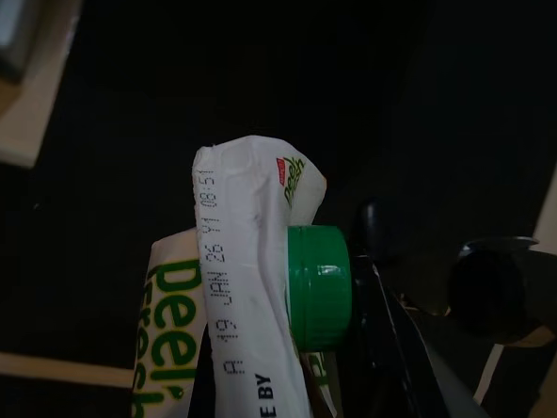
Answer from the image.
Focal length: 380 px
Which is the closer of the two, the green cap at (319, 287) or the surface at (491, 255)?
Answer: Pretty sure it's the green cap at (319, 287).
